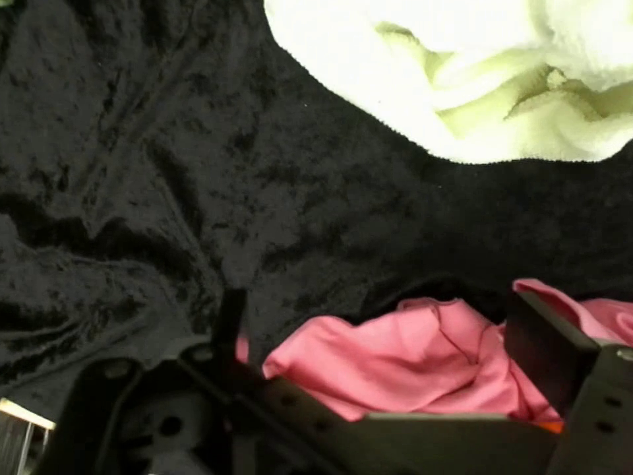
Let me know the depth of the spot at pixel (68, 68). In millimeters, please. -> Approx. 258 mm.
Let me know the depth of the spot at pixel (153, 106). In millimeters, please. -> Approx. 258 mm.
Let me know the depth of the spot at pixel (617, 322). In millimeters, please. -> Approx. 249 mm.
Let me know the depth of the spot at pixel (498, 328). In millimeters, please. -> Approx. 260 mm.
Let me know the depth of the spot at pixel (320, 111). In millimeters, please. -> Approx. 250 mm.
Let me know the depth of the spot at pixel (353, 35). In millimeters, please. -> Approx. 192 mm.
